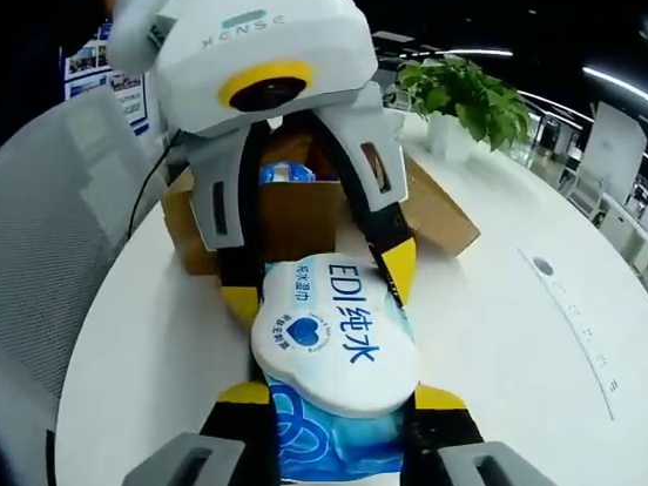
the open brown shoe box at (308, 218) depth: 20.5 cm
the wipes pack at (331, 343) z distance from camera: 9.3 cm
the round white table at (519, 355) / the potted green plant at (460, 90) distance: 58.2 cm
more distant: the round white table at (519, 355) or the potted green plant at (460, 90): the potted green plant
the spot at (349, 441) depth estimate: 7.0 cm
distance from camera to the spot at (371, 146): 11.0 cm
